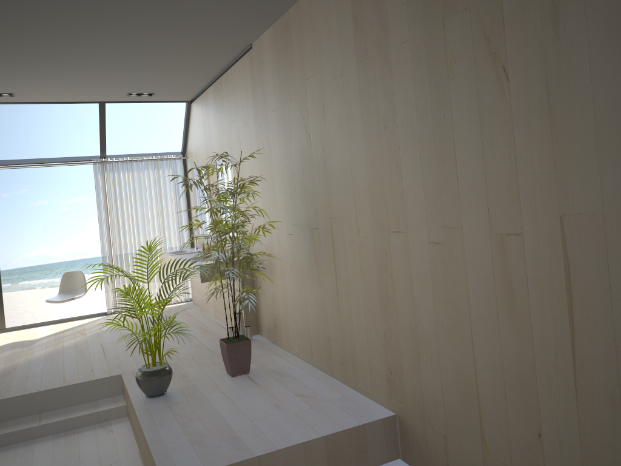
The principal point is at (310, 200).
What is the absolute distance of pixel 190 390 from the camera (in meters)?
3.92

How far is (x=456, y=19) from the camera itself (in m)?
2.43

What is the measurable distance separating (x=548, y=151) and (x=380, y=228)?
128 centimetres

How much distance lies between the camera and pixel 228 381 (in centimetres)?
403

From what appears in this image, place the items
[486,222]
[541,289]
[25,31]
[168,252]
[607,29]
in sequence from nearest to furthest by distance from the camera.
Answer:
[607,29] < [541,289] < [486,222] < [25,31] < [168,252]

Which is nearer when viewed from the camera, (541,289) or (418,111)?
(541,289)

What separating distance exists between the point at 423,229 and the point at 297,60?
1844mm

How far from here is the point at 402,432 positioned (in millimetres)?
3136

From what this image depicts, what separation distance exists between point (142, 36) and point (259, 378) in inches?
113

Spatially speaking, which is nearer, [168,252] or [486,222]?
[486,222]

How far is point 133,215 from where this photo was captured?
7.30 meters

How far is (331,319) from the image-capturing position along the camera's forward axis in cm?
386

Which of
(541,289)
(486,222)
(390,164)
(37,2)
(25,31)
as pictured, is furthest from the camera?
(25,31)

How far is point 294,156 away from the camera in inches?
166

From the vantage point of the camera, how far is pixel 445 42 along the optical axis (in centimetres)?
251

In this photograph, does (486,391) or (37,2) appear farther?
(37,2)

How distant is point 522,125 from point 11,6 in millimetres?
3287

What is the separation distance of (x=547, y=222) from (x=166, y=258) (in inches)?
219

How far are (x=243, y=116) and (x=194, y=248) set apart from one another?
281 cm

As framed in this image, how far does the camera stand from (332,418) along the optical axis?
10.5ft

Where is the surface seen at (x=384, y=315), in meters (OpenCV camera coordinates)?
(0.44, 0.68, 3.21)

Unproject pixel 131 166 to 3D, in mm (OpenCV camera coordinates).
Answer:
(-2445, -468, 7348)

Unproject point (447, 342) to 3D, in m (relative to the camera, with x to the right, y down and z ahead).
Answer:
(0.69, 0.71, 2.68)
